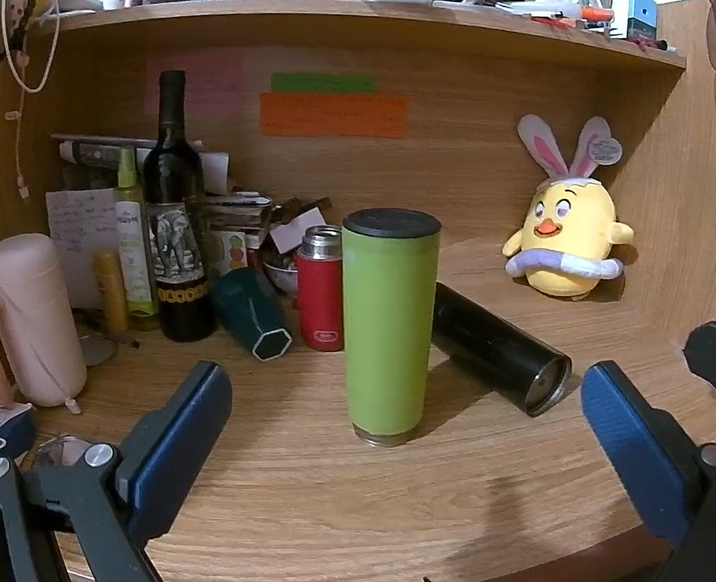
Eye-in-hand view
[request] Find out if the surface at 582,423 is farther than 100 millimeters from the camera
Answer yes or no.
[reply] Yes
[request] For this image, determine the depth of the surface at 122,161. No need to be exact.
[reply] The depth is 409 millimeters.
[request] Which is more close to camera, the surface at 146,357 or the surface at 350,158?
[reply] The surface at 146,357, it seems.
